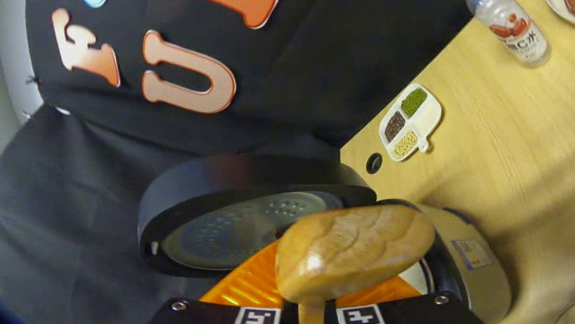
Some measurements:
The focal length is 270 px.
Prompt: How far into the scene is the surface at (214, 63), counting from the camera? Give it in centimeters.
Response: 62.7

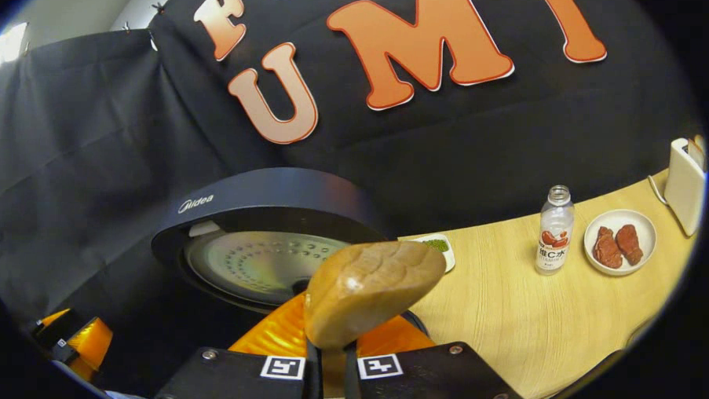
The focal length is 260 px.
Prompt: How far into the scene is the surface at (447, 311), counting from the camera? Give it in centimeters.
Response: 43.2

